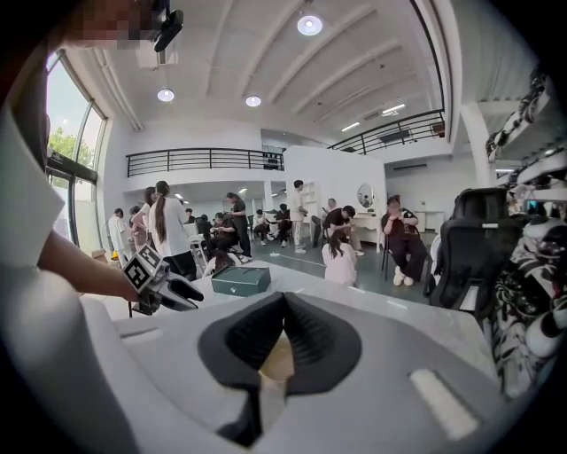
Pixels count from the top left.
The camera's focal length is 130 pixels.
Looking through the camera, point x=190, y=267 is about 153.0 cm away.
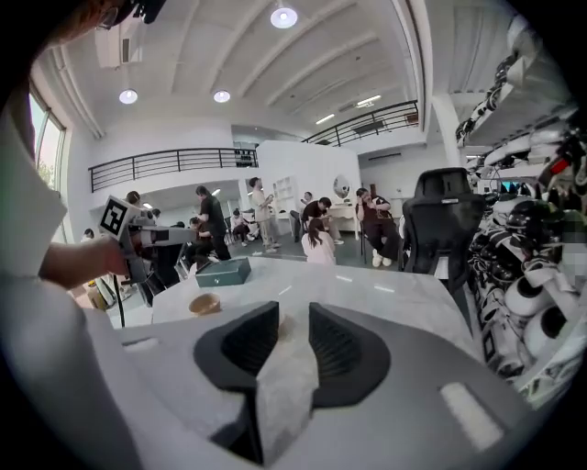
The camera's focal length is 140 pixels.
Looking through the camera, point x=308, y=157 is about 378.2 cm away.
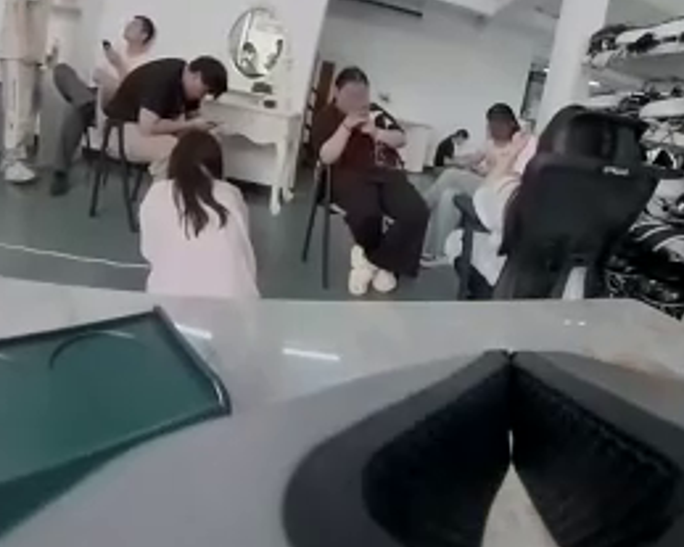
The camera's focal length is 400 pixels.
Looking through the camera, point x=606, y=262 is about 123.4 cm away.
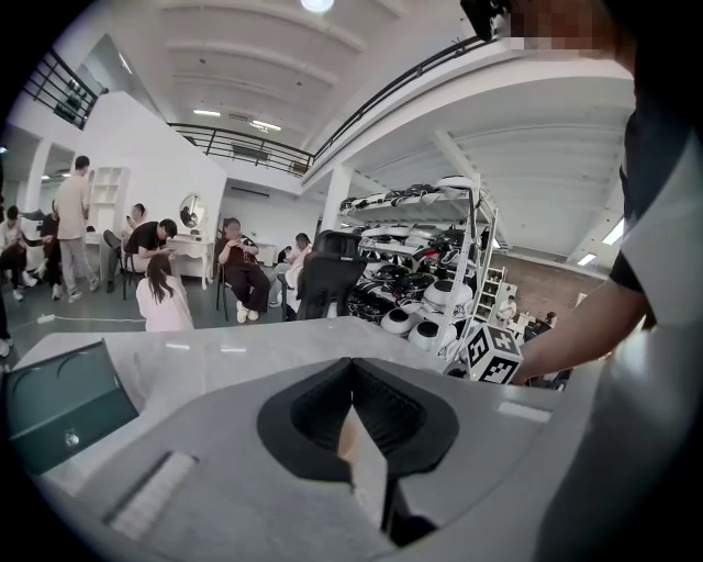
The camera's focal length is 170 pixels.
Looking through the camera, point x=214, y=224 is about 242.3 cm away.
